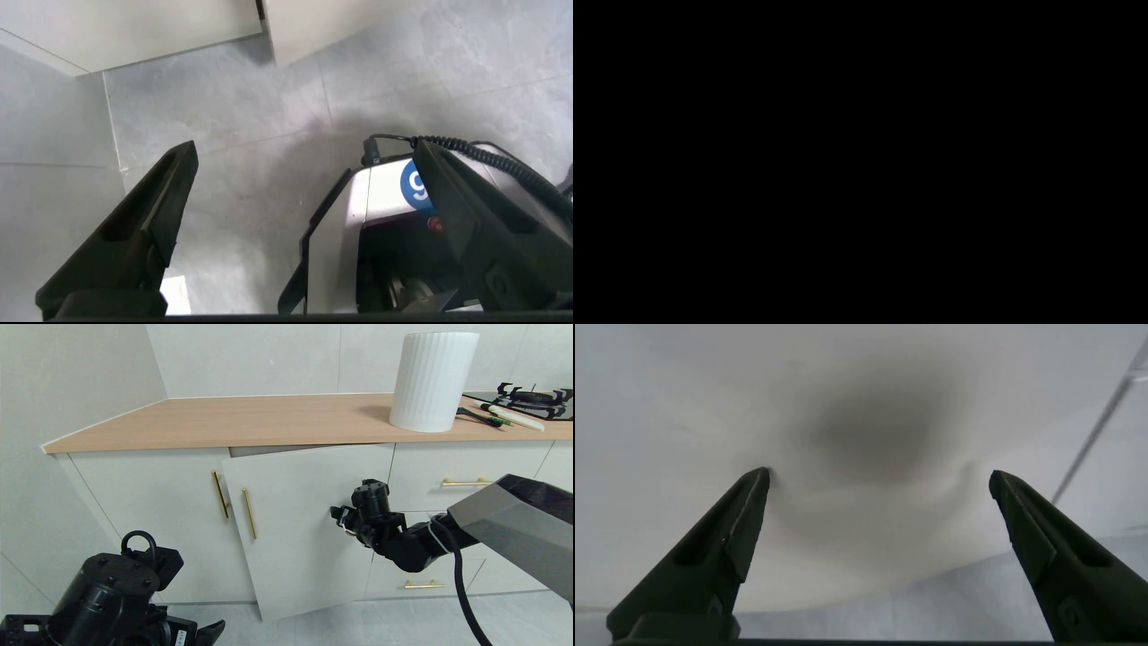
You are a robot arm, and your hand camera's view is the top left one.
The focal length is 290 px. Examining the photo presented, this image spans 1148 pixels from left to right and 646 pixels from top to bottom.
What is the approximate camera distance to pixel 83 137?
0.614 m

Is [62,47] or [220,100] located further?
[220,100]

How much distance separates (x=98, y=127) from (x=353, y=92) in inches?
23.47

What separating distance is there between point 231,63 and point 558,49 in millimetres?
776

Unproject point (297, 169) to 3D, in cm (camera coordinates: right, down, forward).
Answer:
(2.8, 1.3, 71.2)

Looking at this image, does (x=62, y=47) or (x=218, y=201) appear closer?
(x=62, y=47)

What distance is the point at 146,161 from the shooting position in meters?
0.723

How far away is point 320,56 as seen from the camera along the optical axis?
0.704m

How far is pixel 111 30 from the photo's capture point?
523mm

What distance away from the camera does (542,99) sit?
701mm

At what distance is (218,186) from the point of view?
0.718 m

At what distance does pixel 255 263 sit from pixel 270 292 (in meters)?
0.080

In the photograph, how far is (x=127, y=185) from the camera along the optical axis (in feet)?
2.345

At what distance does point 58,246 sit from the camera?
1.653ft

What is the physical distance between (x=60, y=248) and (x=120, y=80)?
40.4cm

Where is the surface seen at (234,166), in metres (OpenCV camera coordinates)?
(-0.123, 0.005, 0.716)

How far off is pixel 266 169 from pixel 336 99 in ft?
0.787

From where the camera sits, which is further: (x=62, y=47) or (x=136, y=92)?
(x=136, y=92)

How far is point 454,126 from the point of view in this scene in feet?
2.317

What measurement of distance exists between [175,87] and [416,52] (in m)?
0.587

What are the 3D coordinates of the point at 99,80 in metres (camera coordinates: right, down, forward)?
(-0.441, -0.197, 0.696)
